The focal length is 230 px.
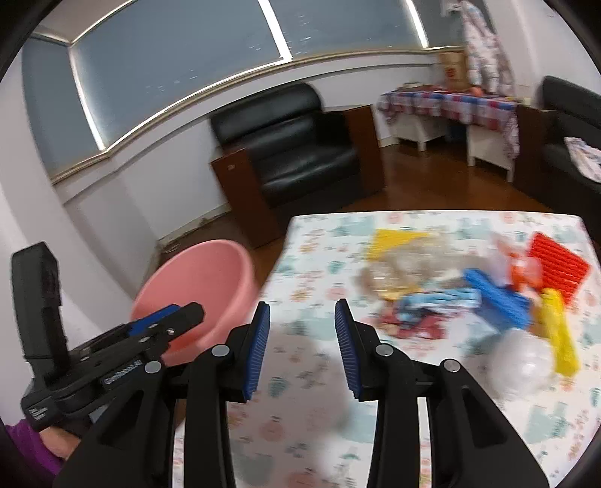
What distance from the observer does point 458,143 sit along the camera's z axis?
165.2 centimetres

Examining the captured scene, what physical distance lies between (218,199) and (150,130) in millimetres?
832

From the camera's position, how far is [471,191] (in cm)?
109.2

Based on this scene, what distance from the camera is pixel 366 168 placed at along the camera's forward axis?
1.224 metres

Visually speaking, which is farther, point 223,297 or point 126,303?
point 126,303

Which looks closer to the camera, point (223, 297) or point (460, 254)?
point (460, 254)

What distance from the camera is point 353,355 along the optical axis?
0.079m

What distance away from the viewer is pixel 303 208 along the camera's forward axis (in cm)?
123.3

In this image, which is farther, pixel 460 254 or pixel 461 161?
pixel 461 161

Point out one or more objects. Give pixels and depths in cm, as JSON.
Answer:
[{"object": "bucket", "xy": [203, 278], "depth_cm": 40.8}]

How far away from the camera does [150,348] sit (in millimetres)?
101

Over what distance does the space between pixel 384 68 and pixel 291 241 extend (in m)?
2.176

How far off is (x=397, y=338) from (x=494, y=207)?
1.250 meters

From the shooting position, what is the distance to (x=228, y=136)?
4.471 feet

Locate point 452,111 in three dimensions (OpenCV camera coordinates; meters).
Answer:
(1.043, -0.940, 1.139)

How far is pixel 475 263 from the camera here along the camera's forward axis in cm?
22.2

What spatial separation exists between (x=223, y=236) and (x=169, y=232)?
2.133ft

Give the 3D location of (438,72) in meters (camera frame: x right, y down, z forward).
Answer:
(1.165, -1.489, 1.274)
